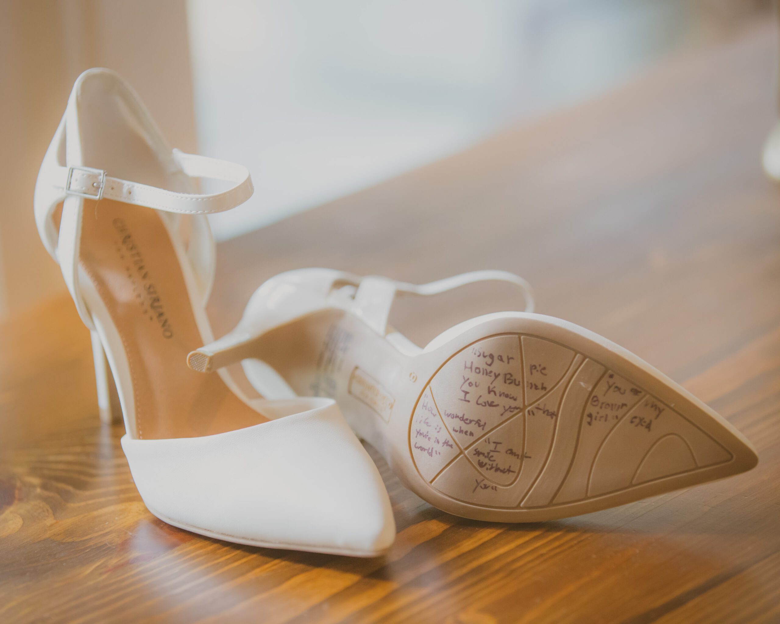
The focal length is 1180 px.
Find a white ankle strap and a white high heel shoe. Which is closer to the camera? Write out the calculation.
White ankle strap: pixel (100, 186), depth: about 48.1 cm
White high heel shoe: pixel (484, 398), depth: about 42.2 cm
Compare the depths: 42.2 < 48.1
Closer: white high heel shoe
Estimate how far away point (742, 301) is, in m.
0.614
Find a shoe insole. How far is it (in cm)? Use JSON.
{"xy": [155, 324], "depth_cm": 51.8}
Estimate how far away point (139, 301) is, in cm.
51.7
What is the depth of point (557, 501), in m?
0.424
